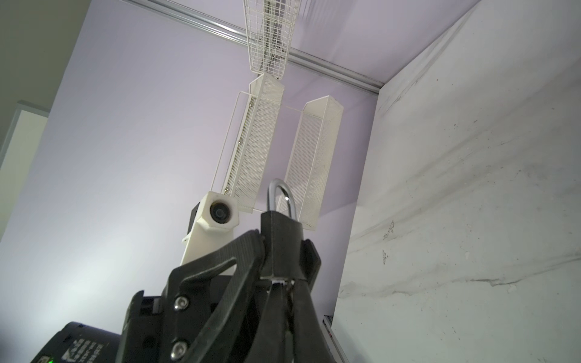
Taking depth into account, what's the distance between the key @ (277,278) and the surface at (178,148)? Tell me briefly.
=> Around 618 mm.
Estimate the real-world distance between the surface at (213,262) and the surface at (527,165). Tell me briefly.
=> About 348 mm, straight-line.
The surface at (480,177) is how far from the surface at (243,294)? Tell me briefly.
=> Close to 353 mm.
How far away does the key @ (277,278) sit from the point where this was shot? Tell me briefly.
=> Estimated at 92 mm.
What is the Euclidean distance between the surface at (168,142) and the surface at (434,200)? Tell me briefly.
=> Around 670 mm, point to point.
